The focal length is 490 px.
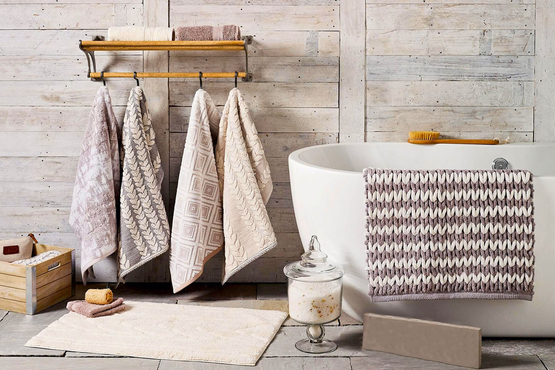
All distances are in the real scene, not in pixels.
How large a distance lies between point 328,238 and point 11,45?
1.52 metres

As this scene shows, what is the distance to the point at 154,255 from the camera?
6.26ft

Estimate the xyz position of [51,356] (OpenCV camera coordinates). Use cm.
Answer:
(-67, 51, 146)

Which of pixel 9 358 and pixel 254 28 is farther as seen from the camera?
pixel 254 28

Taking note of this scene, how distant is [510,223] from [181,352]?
1015 mm

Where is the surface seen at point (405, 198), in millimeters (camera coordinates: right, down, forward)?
(361, 39, 1393)

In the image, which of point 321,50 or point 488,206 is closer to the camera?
point 488,206

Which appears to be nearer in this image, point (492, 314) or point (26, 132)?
point (492, 314)

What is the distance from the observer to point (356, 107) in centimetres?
204

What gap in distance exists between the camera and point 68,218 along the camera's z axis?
2.09 m

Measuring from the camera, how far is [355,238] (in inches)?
58.3

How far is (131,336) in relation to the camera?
5.14 feet

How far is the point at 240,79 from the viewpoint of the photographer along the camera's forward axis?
2.03 meters

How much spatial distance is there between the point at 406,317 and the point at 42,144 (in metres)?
1.58

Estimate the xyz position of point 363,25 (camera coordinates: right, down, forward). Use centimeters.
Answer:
(35, -65, 201)

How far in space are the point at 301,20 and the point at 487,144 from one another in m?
0.90

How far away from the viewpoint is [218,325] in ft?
5.44

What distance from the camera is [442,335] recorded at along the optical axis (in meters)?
1.39

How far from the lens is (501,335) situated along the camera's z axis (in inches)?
59.9

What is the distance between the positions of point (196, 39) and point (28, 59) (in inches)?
28.6

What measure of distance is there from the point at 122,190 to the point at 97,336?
0.56m
